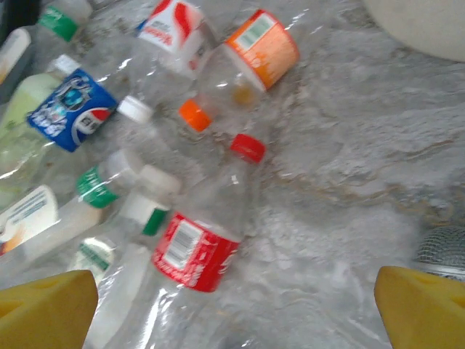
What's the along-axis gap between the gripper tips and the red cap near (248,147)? 15 cm.
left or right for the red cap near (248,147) Right.
